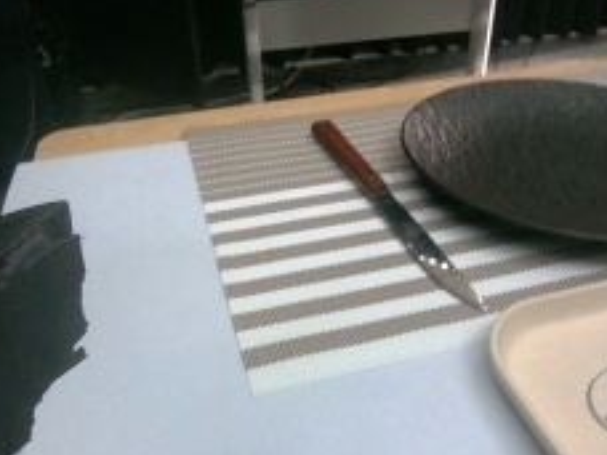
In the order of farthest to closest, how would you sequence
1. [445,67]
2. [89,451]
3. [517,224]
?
1. [445,67]
2. [517,224]
3. [89,451]

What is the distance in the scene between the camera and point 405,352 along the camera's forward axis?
0.824 feet

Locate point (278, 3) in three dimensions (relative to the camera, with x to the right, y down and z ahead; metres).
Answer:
(-0.075, -0.665, 1.695)

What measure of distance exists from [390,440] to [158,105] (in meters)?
1.775

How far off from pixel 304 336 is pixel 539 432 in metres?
0.102

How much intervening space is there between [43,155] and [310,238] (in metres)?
0.259

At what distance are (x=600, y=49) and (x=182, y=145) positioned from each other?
2479 millimetres

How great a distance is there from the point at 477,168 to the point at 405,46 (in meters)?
2.120

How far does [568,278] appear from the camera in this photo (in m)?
0.285

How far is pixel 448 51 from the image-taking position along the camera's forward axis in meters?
2.367

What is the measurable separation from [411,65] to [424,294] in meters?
2.123

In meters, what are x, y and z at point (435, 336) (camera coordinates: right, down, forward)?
(0.059, 0.048, 0.258)

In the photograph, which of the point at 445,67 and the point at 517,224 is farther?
the point at 445,67

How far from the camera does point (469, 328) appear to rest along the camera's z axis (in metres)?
0.261

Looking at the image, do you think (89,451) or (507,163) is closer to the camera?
(89,451)

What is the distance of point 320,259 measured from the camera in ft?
1.000

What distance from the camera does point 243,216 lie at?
13.38 inches

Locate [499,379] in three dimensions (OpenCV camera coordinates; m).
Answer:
(0.077, 0.059, 0.228)

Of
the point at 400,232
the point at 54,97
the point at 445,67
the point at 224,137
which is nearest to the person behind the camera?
the point at 400,232

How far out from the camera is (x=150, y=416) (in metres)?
0.230

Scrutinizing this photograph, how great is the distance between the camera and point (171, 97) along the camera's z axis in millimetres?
1792

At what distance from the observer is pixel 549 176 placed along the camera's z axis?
35.1 cm
